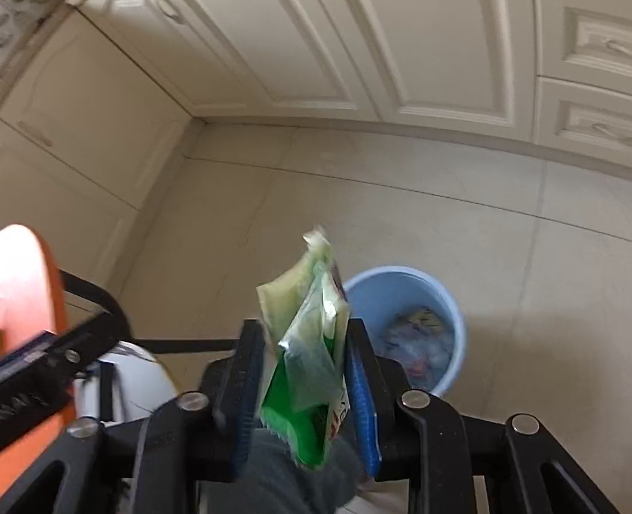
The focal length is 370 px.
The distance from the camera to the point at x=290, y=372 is 104 millimeters.
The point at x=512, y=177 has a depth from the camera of 797 millimeters.
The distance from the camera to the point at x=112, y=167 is 1084 millimeters.
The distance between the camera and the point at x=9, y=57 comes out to 934 millimeters.
